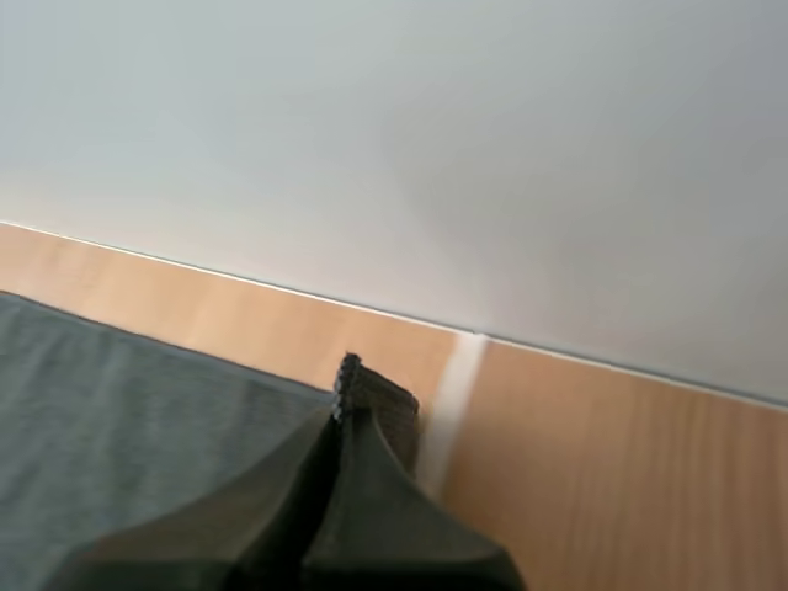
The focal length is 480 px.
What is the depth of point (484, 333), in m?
0.219
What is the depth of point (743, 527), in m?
0.155
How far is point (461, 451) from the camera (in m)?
0.192
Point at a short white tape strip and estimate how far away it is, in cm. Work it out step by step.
Location: (456, 388)
Endpoints: (432, 409), (463, 418)
Size in pixels = sqrt((463 - 432)**2 + (418 - 409)**2) = 32 px
Actual size ~ 1.3 cm
Depth = focal length * actual size / size in pixels = 480 * 1.3 / 32 = 19.5 cm
